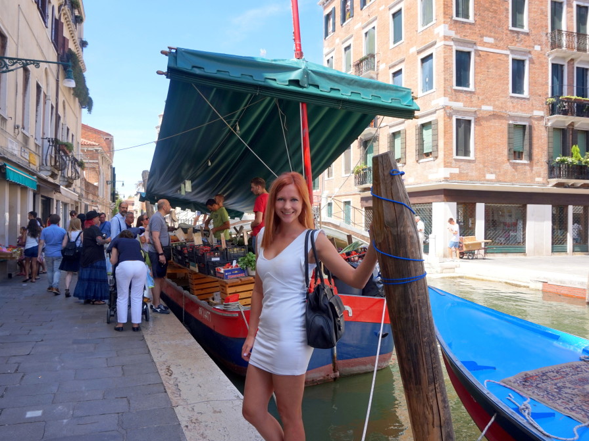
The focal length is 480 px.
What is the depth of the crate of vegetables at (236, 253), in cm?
675.4
